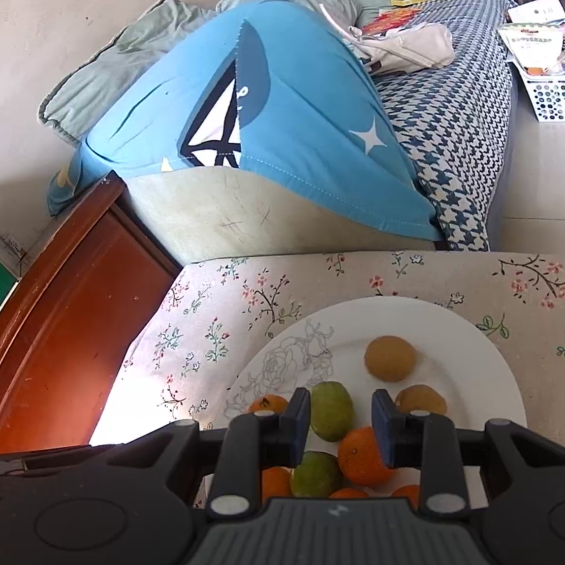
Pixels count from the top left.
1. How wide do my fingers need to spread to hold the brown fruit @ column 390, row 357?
Roughly 0.031 m
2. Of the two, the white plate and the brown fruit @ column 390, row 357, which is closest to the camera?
The brown fruit
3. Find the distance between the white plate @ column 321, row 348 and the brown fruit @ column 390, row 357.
Roughly 0.058 m
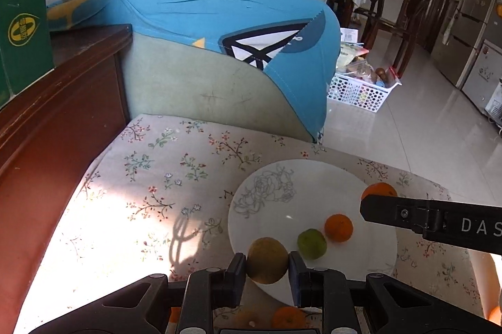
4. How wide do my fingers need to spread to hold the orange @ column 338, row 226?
Roughly 0.033 m
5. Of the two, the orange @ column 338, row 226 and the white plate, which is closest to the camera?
The orange
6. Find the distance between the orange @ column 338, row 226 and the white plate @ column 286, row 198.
Roughly 0.077 m
